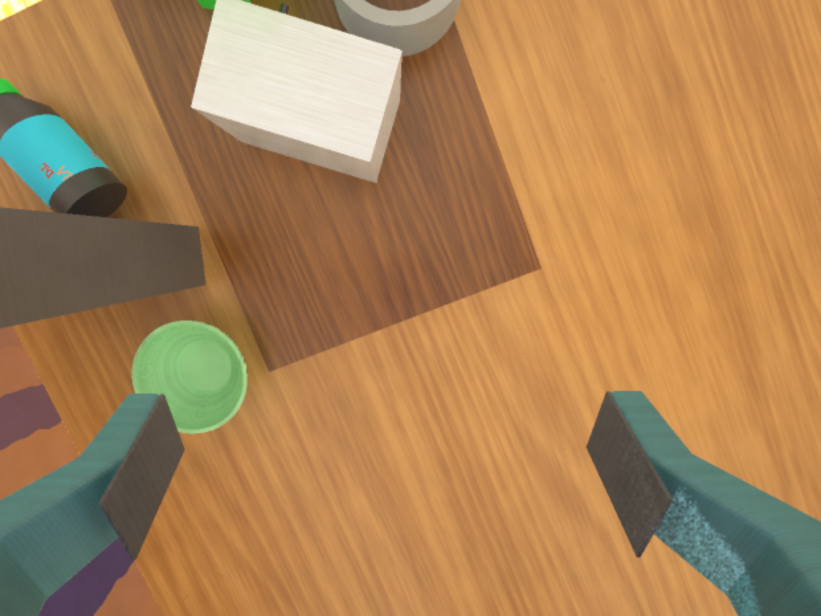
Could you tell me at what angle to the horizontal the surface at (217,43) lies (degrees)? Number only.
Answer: 0
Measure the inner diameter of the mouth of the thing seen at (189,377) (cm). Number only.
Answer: 8.1
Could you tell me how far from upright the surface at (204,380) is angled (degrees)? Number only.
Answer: 90
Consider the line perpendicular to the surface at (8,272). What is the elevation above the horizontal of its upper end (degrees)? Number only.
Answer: 0
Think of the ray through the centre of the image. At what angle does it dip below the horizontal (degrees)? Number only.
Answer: 82
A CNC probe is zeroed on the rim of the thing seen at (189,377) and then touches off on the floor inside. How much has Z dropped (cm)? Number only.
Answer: 3.0
